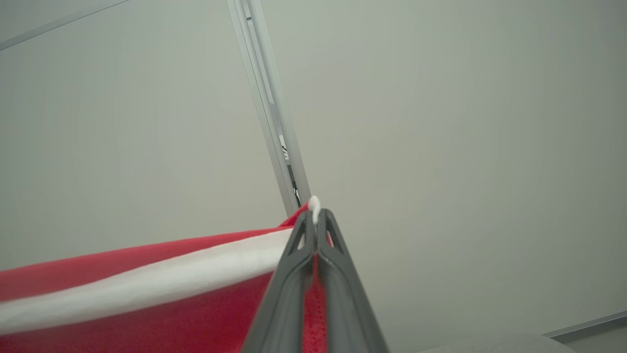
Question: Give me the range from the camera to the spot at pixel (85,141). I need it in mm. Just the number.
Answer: 630

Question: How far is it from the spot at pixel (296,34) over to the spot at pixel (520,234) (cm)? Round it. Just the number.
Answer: 75

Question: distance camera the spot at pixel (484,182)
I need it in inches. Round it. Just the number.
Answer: 23

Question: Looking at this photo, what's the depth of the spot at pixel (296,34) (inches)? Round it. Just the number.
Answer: 23

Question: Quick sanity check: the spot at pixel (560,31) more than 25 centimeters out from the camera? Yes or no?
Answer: yes

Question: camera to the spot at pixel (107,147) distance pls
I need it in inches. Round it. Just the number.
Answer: 25

